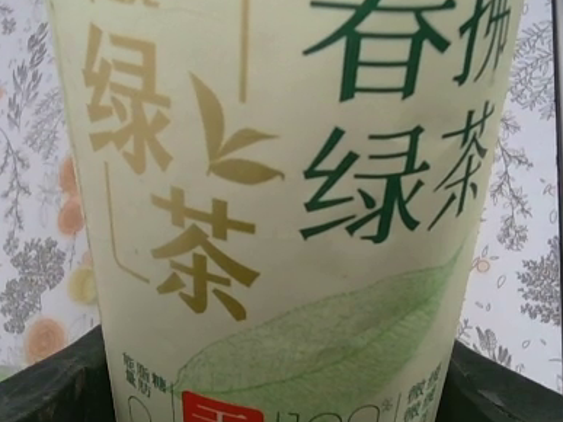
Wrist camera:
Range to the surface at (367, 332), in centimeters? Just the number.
8.0
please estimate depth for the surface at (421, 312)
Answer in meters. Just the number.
0.083
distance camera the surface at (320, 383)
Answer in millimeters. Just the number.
81
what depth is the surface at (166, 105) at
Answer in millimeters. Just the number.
65
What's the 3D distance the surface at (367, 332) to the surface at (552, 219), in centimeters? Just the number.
31.7
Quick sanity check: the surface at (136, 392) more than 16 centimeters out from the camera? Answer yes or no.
No
